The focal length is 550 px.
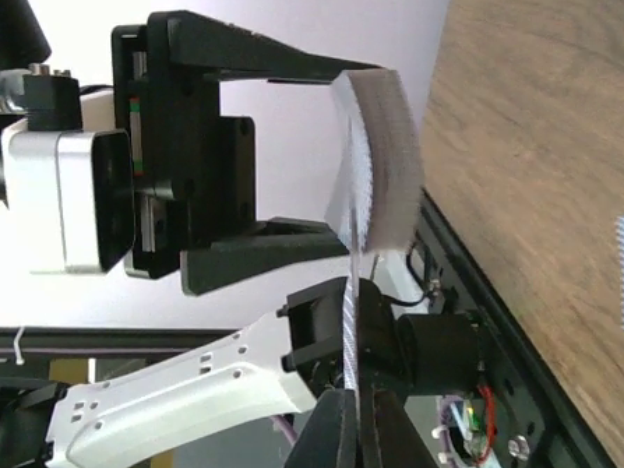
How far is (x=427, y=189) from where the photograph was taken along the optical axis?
56.1 cm

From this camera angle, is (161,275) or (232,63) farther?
(161,275)

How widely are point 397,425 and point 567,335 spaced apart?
291 mm

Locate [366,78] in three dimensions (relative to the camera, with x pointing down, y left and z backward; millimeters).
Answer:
(-49, -17, -170)

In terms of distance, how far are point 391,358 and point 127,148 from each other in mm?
244

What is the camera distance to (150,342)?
2.513 ft

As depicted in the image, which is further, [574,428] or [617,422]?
[574,428]

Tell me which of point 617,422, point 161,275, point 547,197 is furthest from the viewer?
point 547,197

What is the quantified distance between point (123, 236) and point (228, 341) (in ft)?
0.79

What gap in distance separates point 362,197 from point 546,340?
0.23 meters

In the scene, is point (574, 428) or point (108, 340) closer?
point (574, 428)

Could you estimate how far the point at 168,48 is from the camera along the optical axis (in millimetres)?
205

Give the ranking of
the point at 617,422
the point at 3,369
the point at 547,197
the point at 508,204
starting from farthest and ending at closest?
the point at 3,369 → the point at 508,204 → the point at 547,197 → the point at 617,422

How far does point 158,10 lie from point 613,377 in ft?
1.70

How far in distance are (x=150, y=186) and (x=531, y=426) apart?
0.28 m

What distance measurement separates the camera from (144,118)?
21.3cm

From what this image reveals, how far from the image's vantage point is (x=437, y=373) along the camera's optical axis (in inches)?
15.45

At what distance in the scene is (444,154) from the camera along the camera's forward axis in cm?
52.3

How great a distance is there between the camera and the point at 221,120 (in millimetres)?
240

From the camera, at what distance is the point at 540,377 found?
0.35 meters

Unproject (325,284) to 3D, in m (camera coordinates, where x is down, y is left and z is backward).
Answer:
(0.037, -0.011, -0.408)

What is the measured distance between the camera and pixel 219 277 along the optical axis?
21.8 cm

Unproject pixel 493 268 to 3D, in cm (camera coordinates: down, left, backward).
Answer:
(2.7, -14.2, -41.8)
